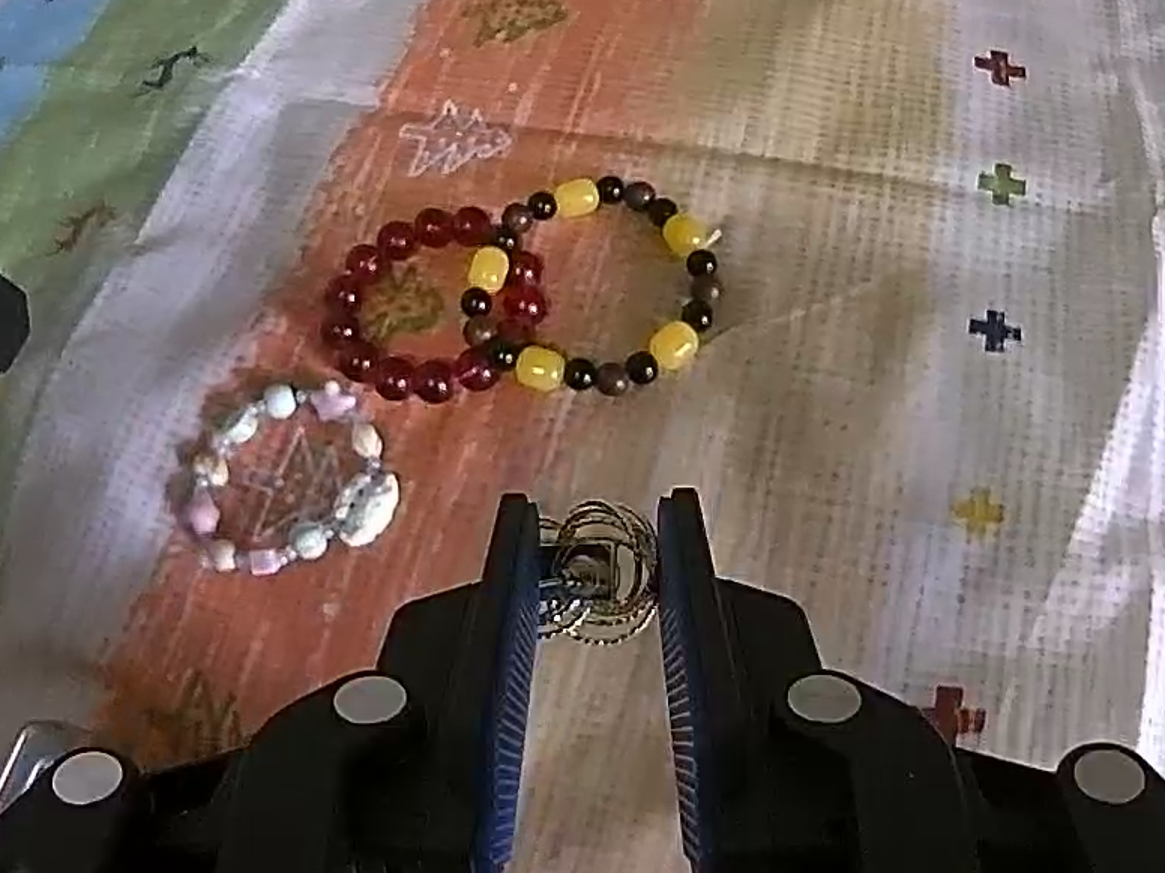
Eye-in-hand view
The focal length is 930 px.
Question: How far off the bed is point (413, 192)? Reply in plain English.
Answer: Its height is 0 mm.

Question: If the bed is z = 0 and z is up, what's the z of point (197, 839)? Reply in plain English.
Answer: Its height is 170 mm.

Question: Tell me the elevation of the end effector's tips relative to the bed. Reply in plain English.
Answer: The tips are 113 mm up.

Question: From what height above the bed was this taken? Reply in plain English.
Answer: It's 242 mm up.

